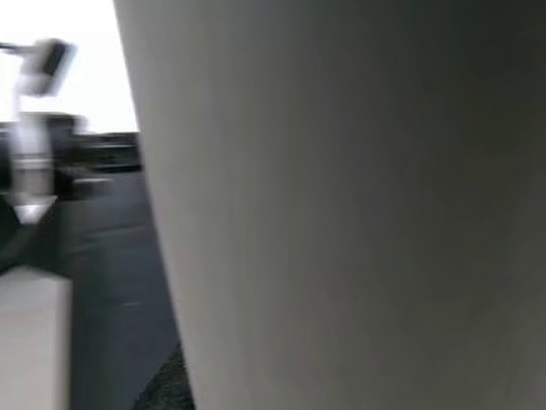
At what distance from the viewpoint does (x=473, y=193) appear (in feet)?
0.14

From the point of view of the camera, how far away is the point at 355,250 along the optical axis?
1.83 inches

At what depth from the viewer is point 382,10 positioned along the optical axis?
0.133ft

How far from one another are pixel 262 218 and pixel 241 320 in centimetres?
1.3

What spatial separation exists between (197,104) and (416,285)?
0.088 feet

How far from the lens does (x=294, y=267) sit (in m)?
0.05

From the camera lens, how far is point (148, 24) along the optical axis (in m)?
0.05

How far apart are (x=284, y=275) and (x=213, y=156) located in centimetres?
1.3

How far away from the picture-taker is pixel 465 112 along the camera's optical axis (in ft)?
0.14

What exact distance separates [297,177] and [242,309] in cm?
1.7

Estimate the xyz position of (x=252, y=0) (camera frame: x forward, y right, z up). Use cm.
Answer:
(4.3, -0.2, 1.7)

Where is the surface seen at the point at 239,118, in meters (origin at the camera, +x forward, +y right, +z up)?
(0.047, -0.003, 0.008)

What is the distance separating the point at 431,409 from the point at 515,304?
1.4cm

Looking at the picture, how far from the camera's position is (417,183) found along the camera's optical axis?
0.144ft

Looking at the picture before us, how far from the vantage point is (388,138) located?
0.142ft

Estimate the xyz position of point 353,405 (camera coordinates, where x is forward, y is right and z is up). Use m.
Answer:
(0.052, 0.009, -0.021)

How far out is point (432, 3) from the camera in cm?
4.0
